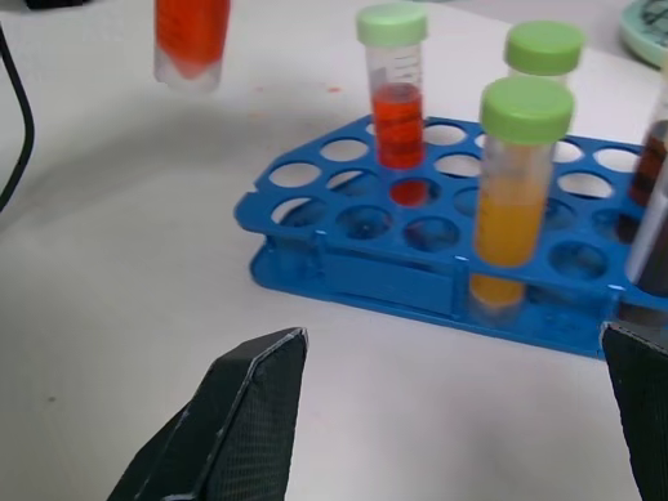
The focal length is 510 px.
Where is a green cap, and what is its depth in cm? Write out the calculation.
Location: (543, 48)
Edge pixels: (507, 43), (580, 52)
Size in pixels = sqrt((580 - 507)**2 + (52 - 43)**2) = 74 px
Real size ~ 3.2 cm
Depth = focal length * real size / size in pixels = 510 * 3.2 / 74 = 22.1 cm
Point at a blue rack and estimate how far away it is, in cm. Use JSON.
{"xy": [342, 244], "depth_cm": 24.1}
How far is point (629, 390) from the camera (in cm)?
9.1
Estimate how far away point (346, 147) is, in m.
0.325
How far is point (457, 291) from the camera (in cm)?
24.6
